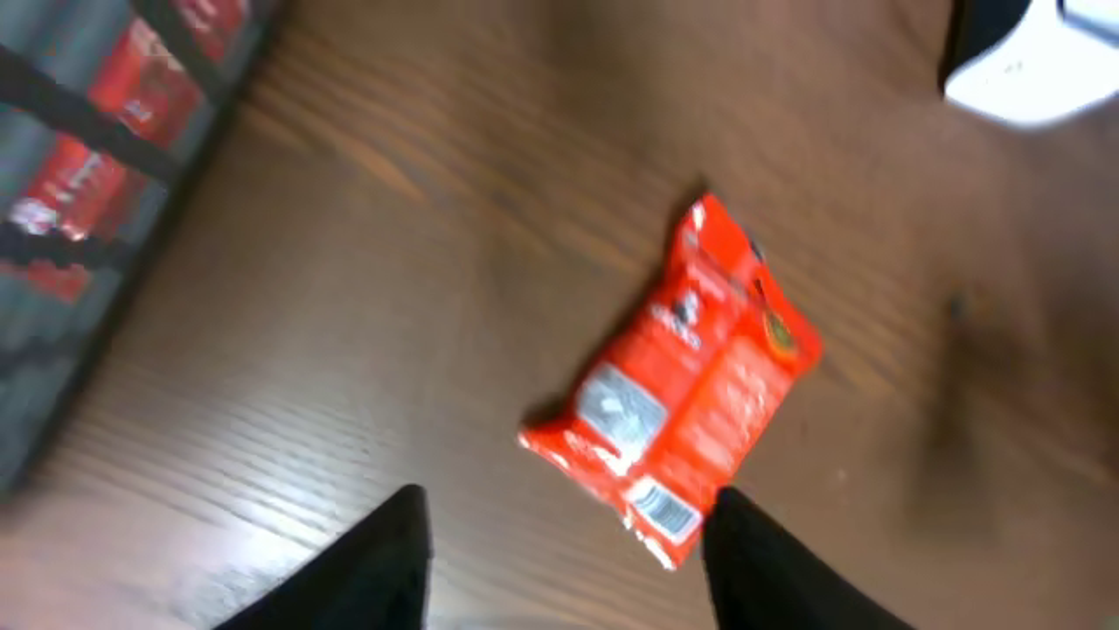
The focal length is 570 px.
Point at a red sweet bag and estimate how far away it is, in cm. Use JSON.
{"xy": [682, 391], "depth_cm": 28.8}
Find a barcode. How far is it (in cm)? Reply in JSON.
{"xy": [674, 517], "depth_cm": 29.5}
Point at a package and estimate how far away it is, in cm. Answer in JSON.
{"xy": [76, 202], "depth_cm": 16.0}
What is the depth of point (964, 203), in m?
0.375
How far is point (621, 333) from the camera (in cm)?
31.5
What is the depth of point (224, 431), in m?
0.266
